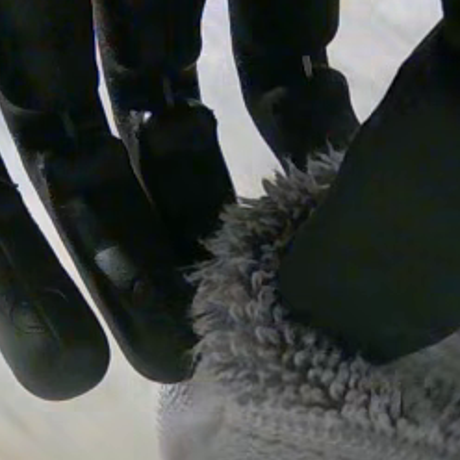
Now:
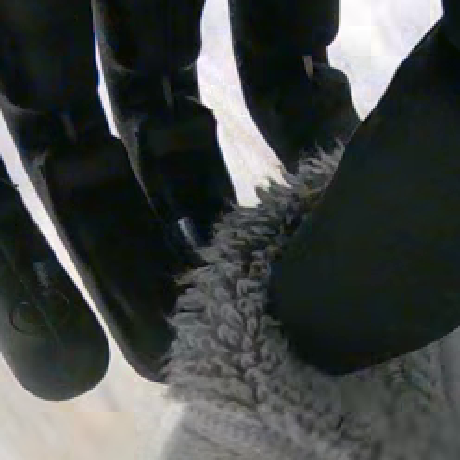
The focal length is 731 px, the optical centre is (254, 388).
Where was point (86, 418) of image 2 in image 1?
out of view
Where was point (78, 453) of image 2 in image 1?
out of view
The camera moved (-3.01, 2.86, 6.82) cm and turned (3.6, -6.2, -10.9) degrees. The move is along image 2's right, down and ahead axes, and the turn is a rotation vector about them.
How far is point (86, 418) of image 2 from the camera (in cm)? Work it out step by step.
Match in image 1: out of view, so can't triangulate
Depth by eye ~ 63.9 cm
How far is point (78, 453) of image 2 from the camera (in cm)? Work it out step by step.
Match in image 1: out of view, so can't triangulate
Depth by eye ~ 62.8 cm
